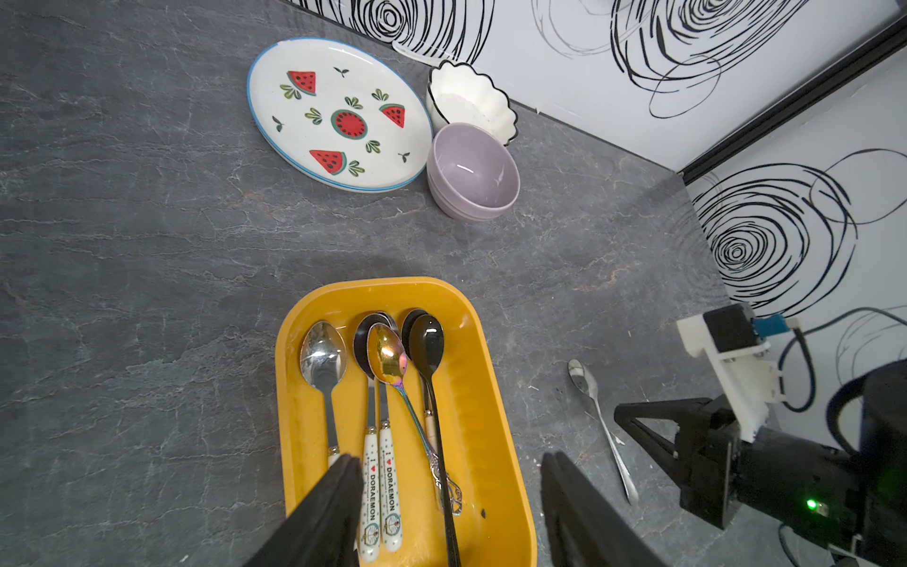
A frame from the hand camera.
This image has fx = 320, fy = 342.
What's the spacing between the jaw tips and the silver spoon @ 581,376 in mm?
356 mm
If the gripper moves 400 mm in the direction it points, is it still short of the black spoon @ 423,345, or not?
No
is the gripper right of the black spoon @ 423,345
Yes
